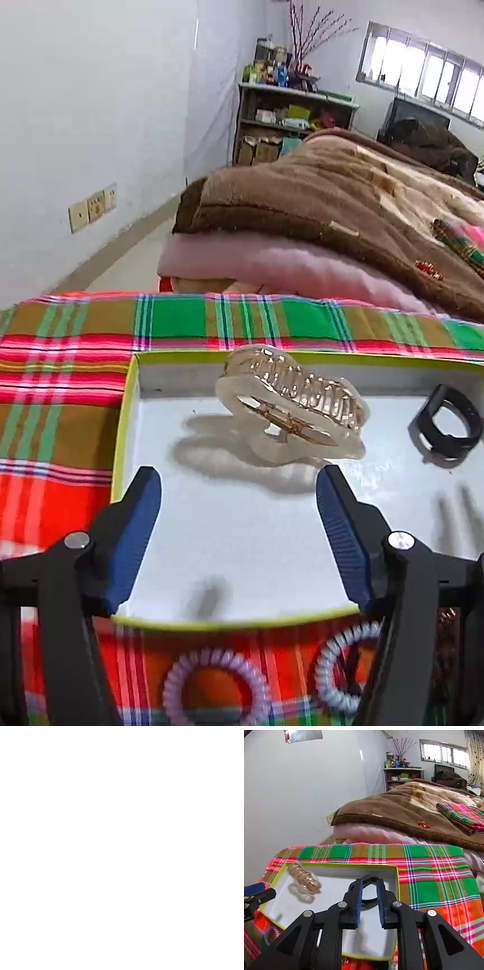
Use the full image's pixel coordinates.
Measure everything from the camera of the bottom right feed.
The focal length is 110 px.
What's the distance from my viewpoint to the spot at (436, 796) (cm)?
60.7 centimetres or so.
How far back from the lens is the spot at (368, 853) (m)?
0.265 metres, roughly.
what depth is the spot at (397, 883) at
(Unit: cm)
Depth: 16.9 centimetres.
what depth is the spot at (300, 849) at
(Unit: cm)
33.5 centimetres from the camera.
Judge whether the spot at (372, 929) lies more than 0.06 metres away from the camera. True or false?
True
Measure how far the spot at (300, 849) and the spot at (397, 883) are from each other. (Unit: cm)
Around 31.5 centimetres.
